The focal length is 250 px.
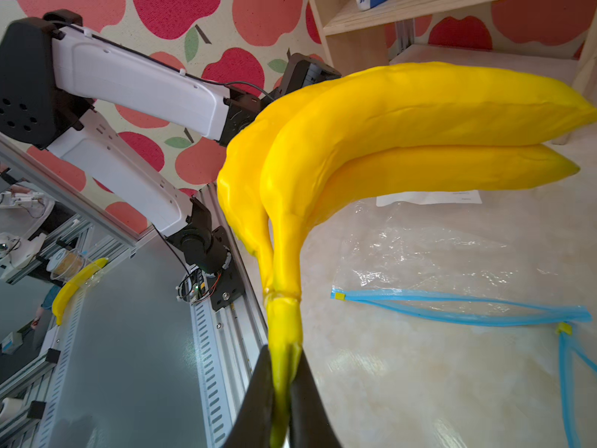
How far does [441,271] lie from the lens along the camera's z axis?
0.366 meters

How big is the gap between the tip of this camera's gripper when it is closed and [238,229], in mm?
49

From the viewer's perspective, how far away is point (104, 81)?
0.751 ft

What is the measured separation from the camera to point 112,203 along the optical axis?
67.4 centimetres

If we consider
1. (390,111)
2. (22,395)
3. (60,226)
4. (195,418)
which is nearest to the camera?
(390,111)

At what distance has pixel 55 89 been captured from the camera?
0.219 metres

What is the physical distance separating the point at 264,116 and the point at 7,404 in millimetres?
859

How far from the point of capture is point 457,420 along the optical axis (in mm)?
278

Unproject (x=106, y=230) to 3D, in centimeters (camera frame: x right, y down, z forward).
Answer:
(-55.8, 1.7, 68.3)

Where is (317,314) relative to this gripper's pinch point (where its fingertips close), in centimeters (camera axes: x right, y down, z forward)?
(3.5, 8.3, 30.0)

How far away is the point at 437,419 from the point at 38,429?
72.2 cm

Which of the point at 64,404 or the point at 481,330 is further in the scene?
the point at 64,404

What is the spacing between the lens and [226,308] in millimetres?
469

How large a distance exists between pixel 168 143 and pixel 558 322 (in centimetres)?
78.8

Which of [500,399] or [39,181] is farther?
[39,181]

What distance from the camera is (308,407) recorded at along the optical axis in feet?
0.219

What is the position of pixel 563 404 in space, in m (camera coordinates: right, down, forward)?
(0.244, 0.156, 0.259)

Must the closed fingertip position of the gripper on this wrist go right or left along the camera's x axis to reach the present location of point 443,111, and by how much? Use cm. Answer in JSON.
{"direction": "right", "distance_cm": 6.8}

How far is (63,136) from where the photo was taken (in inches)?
9.85

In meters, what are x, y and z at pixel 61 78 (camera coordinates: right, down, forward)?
(-0.227, -0.130, 0.217)

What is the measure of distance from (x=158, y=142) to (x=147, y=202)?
38.4cm

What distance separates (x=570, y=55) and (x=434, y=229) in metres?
0.462

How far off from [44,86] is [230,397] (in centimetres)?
41.5

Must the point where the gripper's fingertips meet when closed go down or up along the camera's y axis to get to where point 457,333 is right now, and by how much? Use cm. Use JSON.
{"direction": "down", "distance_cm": 7.3}

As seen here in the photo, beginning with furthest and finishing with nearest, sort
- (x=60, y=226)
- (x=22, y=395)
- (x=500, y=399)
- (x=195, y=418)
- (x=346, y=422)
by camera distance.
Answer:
(x=60, y=226), (x=22, y=395), (x=195, y=418), (x=346, y=422), (x=500, y=399)

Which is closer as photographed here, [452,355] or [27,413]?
[452,355]

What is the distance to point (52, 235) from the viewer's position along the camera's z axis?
3.279 feet
